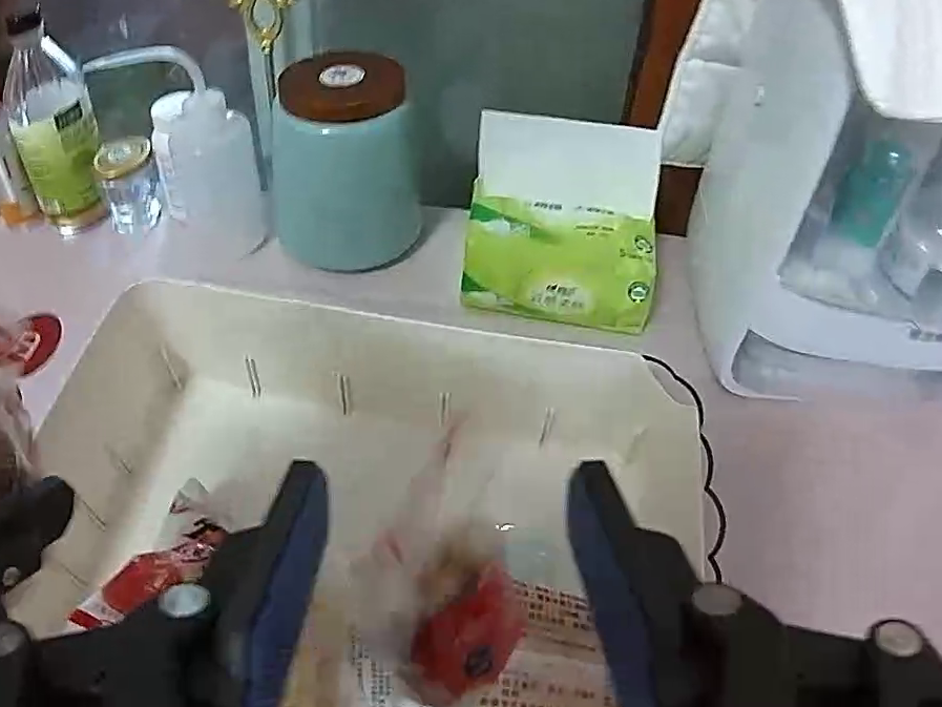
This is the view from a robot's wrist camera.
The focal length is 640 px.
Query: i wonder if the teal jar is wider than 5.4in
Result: No
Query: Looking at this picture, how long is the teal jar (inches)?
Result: 6.3in
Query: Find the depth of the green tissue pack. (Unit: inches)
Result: 16.0in
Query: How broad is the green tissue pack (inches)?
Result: 5.0in
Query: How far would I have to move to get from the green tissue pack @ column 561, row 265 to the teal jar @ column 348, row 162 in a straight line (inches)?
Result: 6.0in
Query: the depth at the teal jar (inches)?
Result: 15.9in
